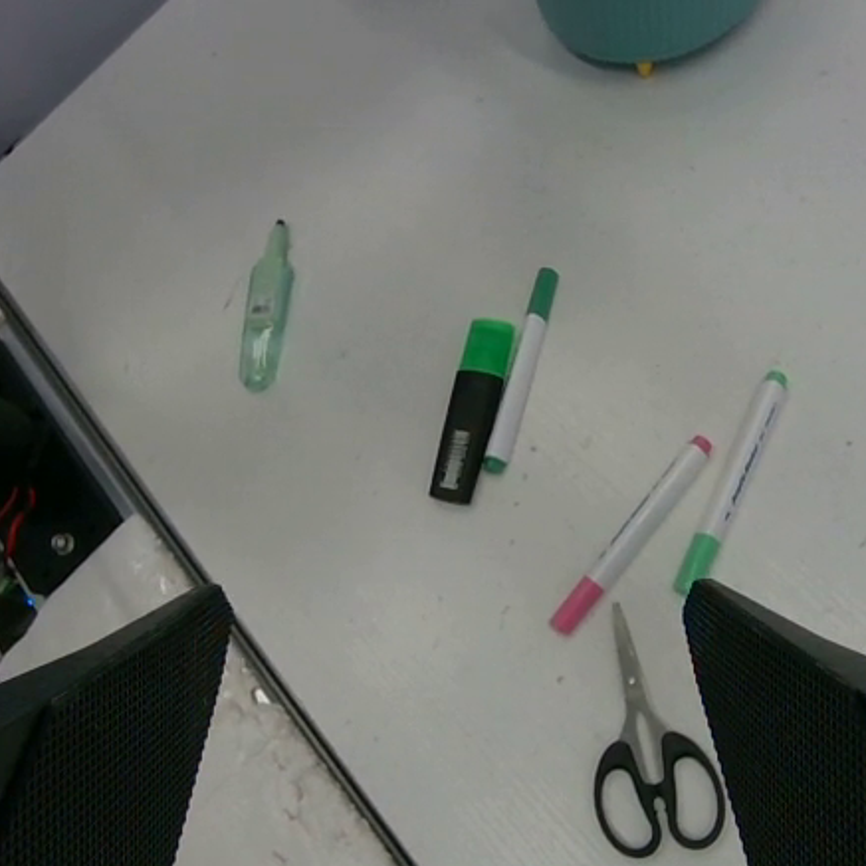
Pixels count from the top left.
Is a right pan the correct fix for the scissors blade being off-centre?
=> Yes
If a robot correctly reported which side of the scissors blade the pale green marker at pixel (767, 405) is on, what did it report, right or left?
=> Right
When adding a border on one side to centre the pink marker at pixel (678, 476), which side gets the border, right or left?
=> Right
